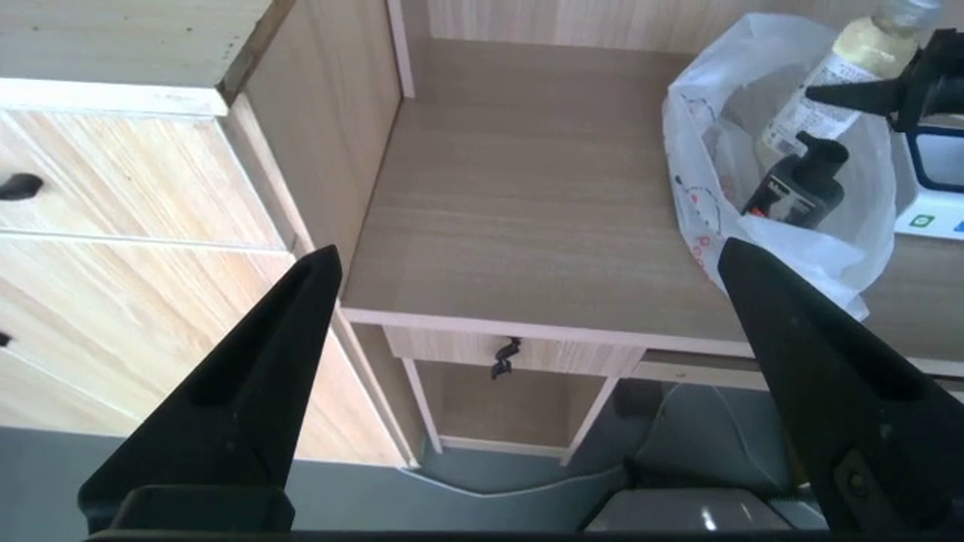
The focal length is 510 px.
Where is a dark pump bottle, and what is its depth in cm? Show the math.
Pixel: (799, 194)
Opposite edges: (773, 166), (835, 206)
Apparent span = √((835 - 773)² + (206 - 166)²) = 74 px
Actual span ≈ 6.4 cm
Depth = focal length × actual span / apparent span = 510 × 6.4 / 74 = 44.1 cm
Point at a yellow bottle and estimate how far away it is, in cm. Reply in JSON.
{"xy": [875, 45], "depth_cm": 35.6}
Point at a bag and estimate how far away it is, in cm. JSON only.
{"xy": [731, 91], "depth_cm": 60.7}
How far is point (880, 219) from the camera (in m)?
0.454
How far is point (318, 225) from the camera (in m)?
0.434
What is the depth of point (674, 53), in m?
0.744
